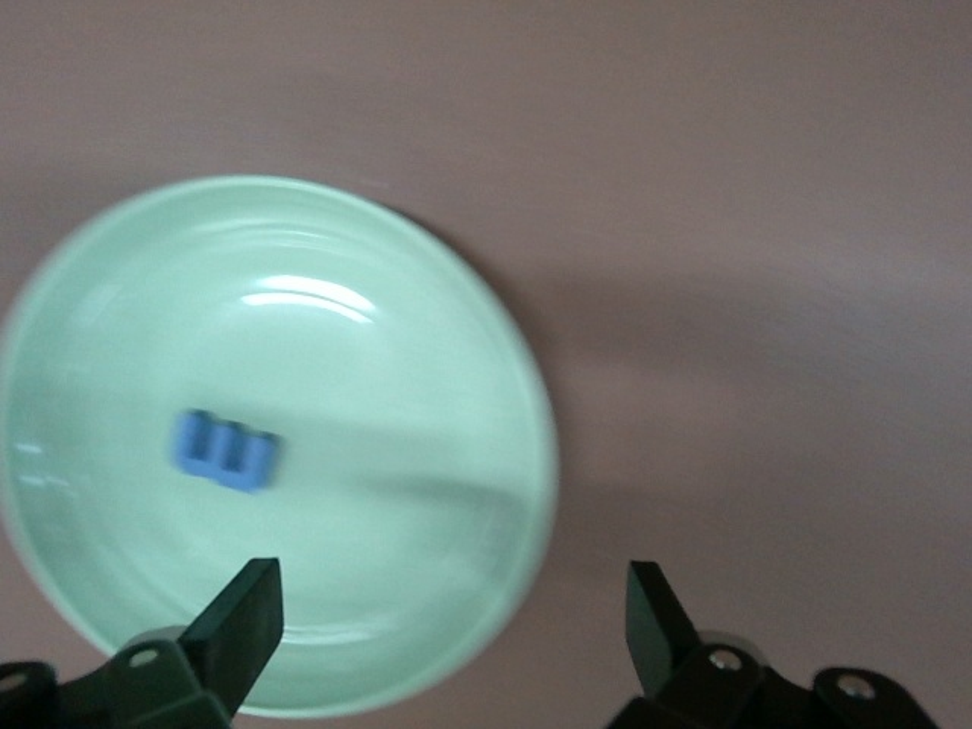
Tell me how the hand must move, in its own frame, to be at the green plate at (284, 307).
66 millimetres to the left, then 81 millimetres up, then 60 millimetres forward.
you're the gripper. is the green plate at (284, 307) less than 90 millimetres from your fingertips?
No.
